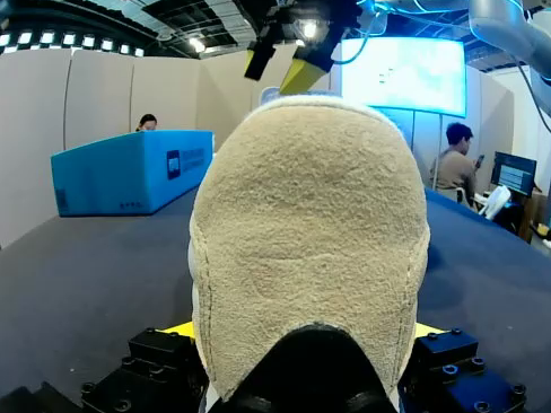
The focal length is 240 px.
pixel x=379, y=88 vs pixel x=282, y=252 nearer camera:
pixel x=282, y=252
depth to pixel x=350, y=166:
2.3 in
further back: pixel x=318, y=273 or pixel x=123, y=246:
pixel x=123, y=246
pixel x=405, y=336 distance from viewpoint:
2.3 in
